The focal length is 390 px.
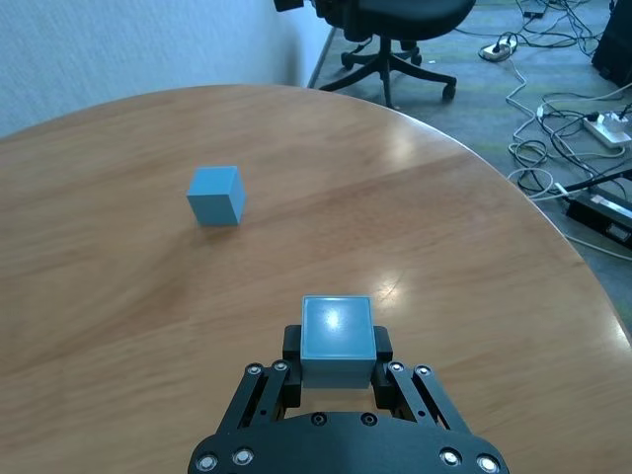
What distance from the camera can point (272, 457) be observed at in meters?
0.10

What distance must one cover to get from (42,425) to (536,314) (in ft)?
0.89

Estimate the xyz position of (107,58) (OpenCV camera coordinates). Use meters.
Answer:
(-0.326, -0.291, 0.613)

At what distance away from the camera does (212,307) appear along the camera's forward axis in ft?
0.78

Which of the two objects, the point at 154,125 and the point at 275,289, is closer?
the point at 275,289

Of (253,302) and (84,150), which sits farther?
(84,150)

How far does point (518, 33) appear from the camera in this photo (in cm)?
209.0

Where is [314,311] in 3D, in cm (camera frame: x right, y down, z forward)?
(0.1, 3.0, 16.4)

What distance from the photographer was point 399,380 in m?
0.14

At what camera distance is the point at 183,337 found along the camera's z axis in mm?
225

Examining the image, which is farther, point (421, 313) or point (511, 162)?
point (511, 162)

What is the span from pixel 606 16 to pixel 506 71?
0.84m

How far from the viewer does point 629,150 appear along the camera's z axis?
4.558 feet

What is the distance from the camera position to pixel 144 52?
0.70 meters

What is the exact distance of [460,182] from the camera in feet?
0.94

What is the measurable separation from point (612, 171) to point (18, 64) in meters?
1.65

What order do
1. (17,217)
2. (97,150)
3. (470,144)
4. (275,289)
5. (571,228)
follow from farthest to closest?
(470,144) → (571,228) → (97,150) → (17,217) → (275,289)

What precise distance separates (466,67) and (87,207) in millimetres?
2017

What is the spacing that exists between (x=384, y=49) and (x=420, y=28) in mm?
319

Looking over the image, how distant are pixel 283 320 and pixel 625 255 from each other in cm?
126.3

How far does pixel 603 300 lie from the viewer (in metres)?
0.21

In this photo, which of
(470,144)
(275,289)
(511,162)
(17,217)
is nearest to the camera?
(275,289)

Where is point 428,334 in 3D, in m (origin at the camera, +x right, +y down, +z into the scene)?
(0.064, 0.051, 0.212)
